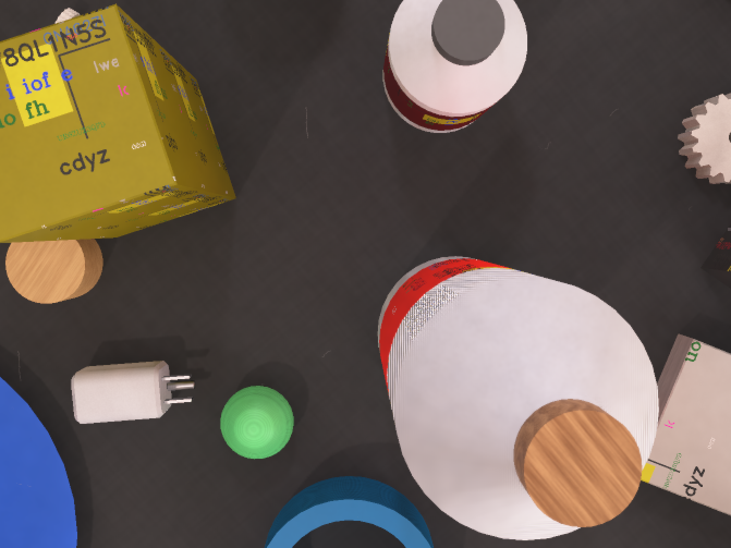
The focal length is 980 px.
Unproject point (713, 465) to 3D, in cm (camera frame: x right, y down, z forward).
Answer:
(19.1, 10.6, 53.3)

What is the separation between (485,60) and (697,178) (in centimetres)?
18.8

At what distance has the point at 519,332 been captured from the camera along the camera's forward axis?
29.4 cm

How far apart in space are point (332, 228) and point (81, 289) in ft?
0.46

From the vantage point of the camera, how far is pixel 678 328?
0.56 m

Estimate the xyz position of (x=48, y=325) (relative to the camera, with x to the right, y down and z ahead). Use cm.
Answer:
(-17.8, 2.9, 55.2)

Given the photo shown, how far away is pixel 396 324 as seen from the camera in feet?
1.37

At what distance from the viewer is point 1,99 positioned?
1.187 feet

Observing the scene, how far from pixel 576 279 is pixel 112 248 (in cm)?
26.2

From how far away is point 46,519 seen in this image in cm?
54.3

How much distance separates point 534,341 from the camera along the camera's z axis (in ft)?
0.95

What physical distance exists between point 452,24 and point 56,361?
29.7 cm

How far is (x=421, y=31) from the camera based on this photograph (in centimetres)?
43.2

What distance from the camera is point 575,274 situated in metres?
0.55
